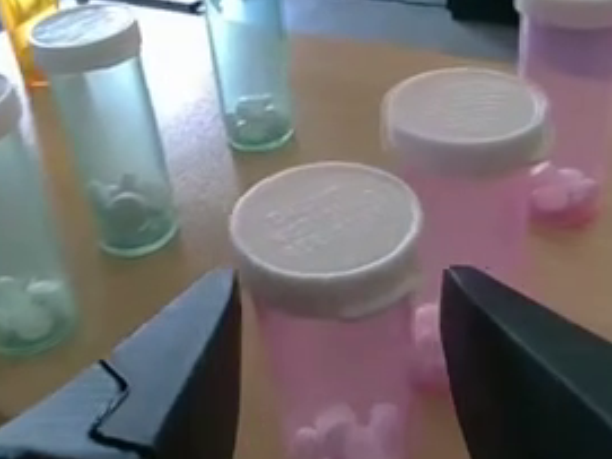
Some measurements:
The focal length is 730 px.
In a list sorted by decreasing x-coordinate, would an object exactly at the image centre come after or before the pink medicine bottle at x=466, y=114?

after

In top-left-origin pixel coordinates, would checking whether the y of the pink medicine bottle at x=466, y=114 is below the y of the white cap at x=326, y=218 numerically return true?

yes

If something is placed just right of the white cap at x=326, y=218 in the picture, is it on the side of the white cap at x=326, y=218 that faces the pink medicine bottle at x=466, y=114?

yes

